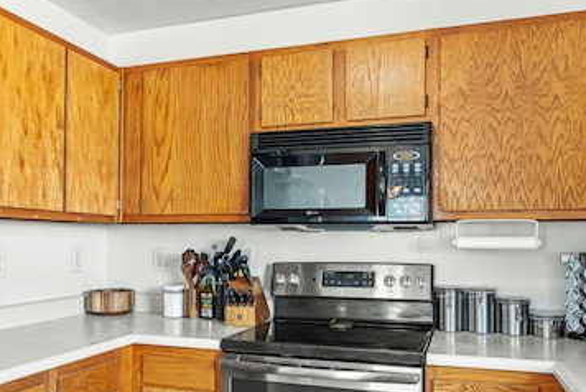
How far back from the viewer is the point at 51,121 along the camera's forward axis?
2.19 metres

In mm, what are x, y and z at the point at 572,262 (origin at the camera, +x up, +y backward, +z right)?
(-267, -2066, 1102)

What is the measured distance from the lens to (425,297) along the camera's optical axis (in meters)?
2.28

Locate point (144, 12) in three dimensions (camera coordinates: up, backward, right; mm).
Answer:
(878, -2595, -718)

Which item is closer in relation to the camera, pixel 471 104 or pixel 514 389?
pixel 514 389

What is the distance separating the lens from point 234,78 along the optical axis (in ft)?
8.01

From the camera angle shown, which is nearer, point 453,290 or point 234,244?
point 453,290

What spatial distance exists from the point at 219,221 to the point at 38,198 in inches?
29.9

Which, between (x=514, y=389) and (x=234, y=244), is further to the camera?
(x=234, y=244)

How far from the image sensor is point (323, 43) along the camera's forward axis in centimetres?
234

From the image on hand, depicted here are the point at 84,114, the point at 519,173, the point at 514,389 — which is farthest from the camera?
the point at 84,114

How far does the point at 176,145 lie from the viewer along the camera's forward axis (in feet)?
8.27

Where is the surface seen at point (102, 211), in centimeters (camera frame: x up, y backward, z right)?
(-8, -248, -90)

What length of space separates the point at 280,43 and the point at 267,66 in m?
0.24

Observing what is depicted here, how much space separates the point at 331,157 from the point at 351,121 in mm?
187

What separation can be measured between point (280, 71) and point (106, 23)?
3.36 ft

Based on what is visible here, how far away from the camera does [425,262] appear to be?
237 centimetres

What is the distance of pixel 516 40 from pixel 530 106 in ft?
0.86

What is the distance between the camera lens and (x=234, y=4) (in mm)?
2507

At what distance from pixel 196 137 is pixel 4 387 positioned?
1345 millimetres

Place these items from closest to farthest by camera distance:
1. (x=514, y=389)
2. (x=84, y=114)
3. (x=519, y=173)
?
(x=514, y=389), (x=519, y=173), (x=84, y=114)

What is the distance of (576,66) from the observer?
78.8 inches

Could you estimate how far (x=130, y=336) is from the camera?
211cm
